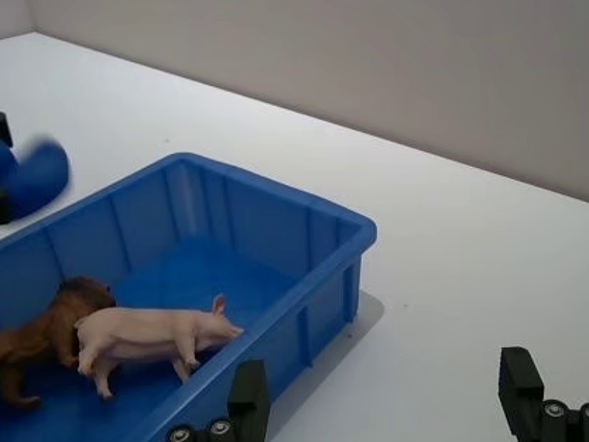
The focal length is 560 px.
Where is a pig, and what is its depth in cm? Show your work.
Pixel: (117, 333)
Edges: (80, 360), (233, 325)
Size in the image = √((233 − 80)² + (360 − 325)²) = 157 px
Actual size ≈ 8.5 cm
Distance from the camera = focal length × actual size ÷ size in the image = 560 × 8.5 ÷ 157 = 30.3 cm
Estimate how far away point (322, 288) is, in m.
0.31
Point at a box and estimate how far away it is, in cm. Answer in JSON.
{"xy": [161, 247], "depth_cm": 42.0}
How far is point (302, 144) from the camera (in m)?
0.58
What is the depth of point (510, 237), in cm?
46.5
